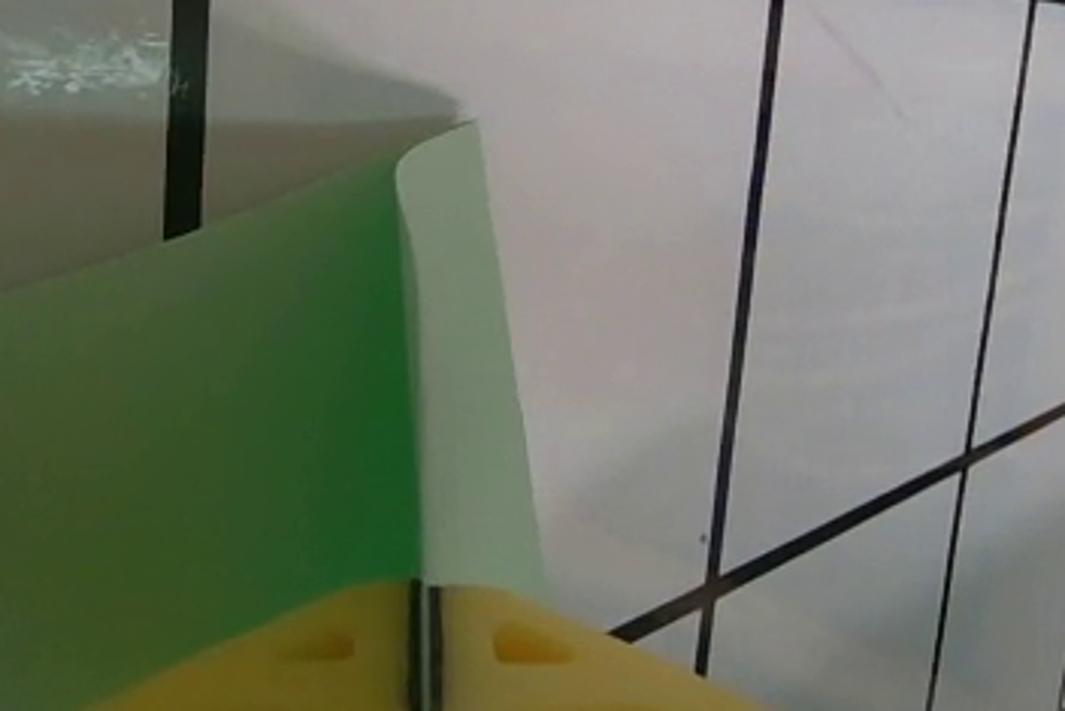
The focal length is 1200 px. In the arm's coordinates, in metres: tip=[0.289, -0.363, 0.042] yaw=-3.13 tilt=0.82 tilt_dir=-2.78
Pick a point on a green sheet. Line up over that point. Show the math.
Green sheet: pixel (68, 482)
Spot straight below the gripper: (196, 518)
Offset right in the image ≈ -0.013 m
Offset up in the image ≈ 0.008 m
Image right, in the arm's axes = (cos(yaw), sin(yaw)) = (cos(-3.13), sin(-3.13)) = (-1.000, -0.012)
Image up, in the arm's axes = (-sin(yaw), cos(yaw)) = (0.012, -1.000)
Move = offset right · image right + offset up · image up = -0.013 · (-1.000, -0.012) + 0.008 · (0.012, -1.000) = (0.013, -0.008) m
New position = tip + move = (0.289, -0.363) + (0.013, -0.008) = (0.302, -0.371) m
Distance to move = √(0.013² + (-0.008)²) = 0.015 m
Lined up to begin with (within 0.02 m)? 0.015 < 0.02, so yes
